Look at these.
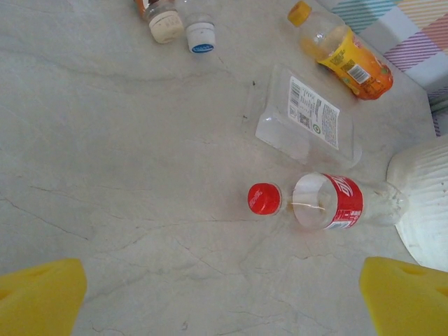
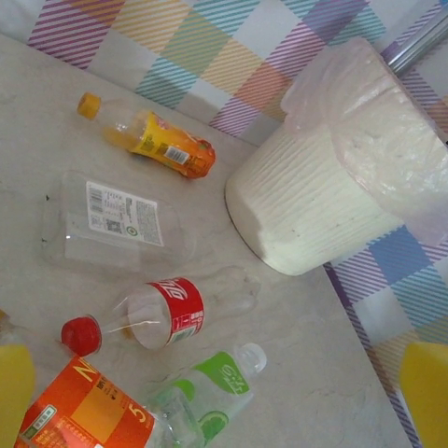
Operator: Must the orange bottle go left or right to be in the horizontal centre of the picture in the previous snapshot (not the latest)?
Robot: left
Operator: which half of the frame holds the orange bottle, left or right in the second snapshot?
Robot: left
